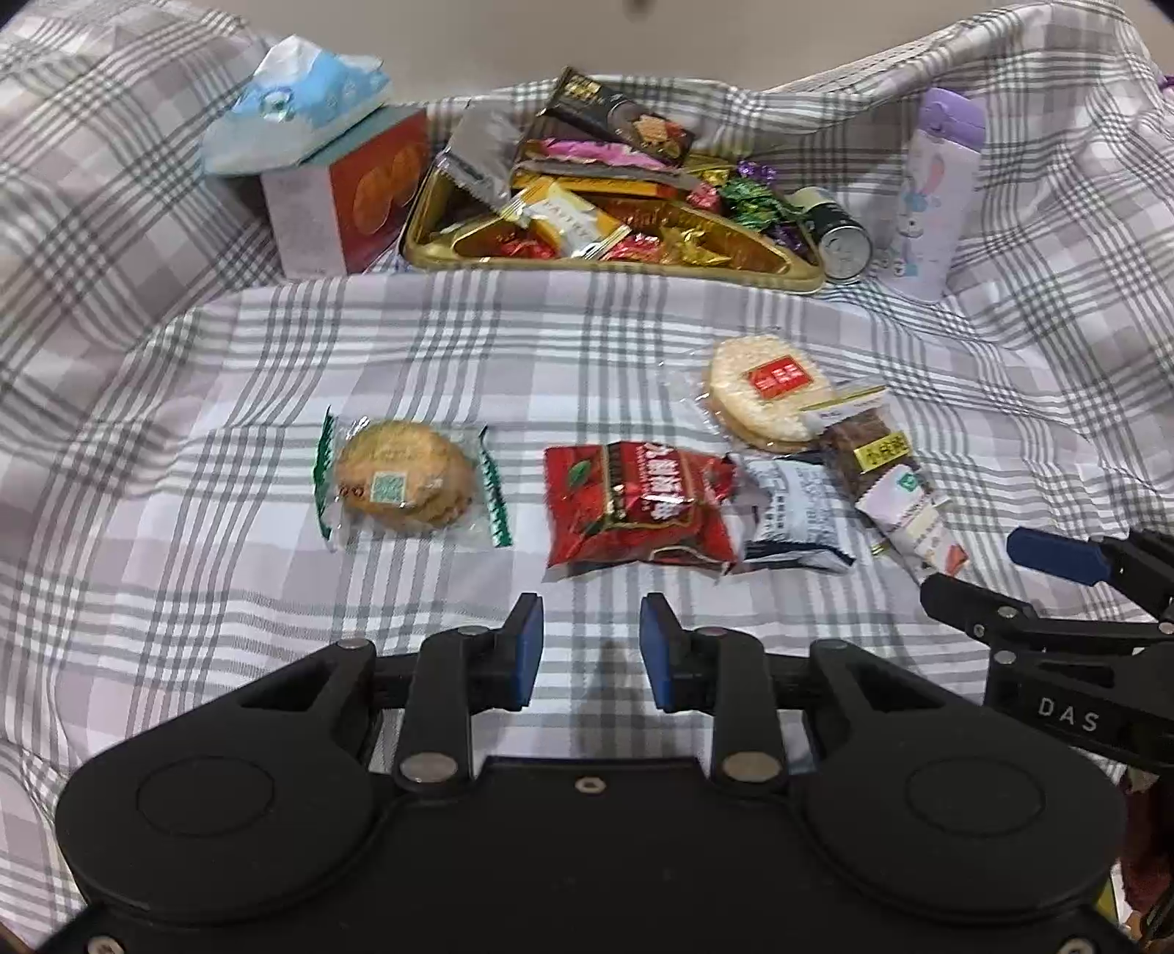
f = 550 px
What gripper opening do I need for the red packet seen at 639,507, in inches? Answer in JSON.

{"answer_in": 2.0}

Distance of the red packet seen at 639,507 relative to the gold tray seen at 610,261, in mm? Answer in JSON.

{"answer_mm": 192}

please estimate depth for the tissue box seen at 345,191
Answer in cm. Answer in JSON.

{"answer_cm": 30.3}

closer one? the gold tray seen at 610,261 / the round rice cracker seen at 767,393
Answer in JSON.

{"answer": "round rice cracker"}

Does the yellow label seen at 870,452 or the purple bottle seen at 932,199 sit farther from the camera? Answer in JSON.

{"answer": "purple bottle"}

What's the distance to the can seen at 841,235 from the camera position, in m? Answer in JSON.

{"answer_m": 0.373}

